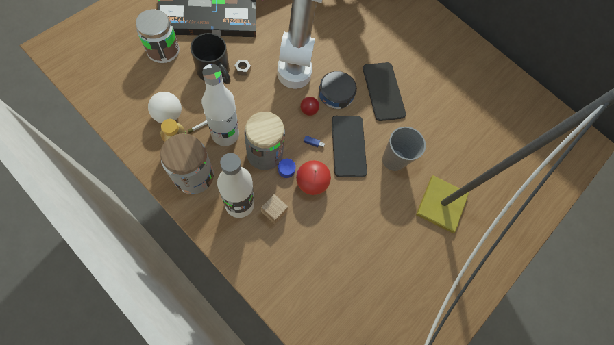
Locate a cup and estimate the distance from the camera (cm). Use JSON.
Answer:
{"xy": [403, 146], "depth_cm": 85.3}

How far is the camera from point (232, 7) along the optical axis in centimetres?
94.3

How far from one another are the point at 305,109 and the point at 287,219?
9.68 inches

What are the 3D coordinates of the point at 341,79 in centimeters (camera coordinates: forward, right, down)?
(88.9, 7.9, -21.4)

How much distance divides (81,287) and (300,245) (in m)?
1.164

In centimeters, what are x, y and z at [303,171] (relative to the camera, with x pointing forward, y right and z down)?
(77.5, -0.6, -0.2)

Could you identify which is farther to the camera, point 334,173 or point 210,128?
point 334,173

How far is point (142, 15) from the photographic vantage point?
2.686 ft

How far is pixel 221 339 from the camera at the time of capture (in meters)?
1.066

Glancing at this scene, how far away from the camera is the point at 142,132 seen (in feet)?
2.732

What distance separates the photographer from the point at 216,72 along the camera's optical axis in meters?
0.636

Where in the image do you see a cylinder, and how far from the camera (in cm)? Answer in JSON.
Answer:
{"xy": [286, 168], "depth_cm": 81.6}

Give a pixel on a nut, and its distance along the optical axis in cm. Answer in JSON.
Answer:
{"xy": [242, 64], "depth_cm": 90.8}

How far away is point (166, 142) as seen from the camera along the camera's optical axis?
0.695m

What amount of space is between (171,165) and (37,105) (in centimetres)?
147.5

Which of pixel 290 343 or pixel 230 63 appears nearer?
pixel 290 343

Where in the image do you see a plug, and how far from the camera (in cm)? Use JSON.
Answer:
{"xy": [313, 142], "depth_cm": 85.3}

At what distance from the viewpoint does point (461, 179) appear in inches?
34.30

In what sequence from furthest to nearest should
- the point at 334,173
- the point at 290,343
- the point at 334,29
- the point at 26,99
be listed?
the point at 26,99, the point at 334,29, the point at 334,173, the point at 290,343

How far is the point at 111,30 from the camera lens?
35.95 inches

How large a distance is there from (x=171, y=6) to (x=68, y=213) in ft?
1.789
